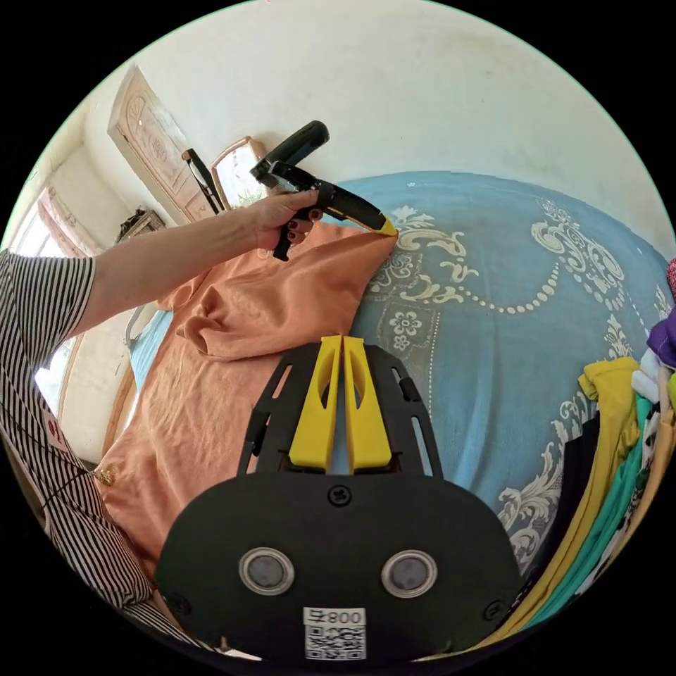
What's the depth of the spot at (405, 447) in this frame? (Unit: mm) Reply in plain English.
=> It's about 62 millimetres away.
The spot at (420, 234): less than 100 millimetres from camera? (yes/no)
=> no
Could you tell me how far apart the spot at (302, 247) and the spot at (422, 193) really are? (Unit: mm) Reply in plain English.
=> approx 320 millimetres
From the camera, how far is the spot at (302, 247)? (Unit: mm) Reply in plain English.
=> Around 392 millimetres.
